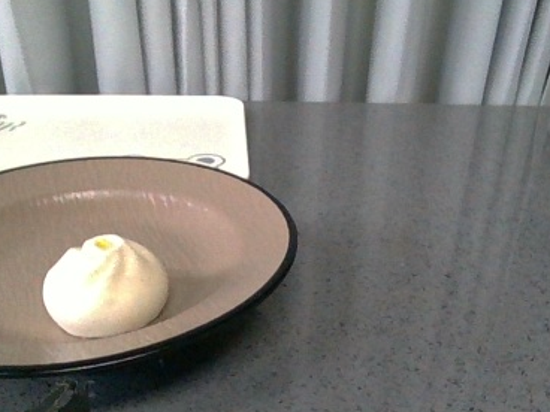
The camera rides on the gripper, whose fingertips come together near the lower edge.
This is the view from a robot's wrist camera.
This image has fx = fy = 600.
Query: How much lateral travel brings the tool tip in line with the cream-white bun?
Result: 8.0 centimetres to the left
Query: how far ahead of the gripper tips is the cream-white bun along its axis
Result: 14.4 centimetres
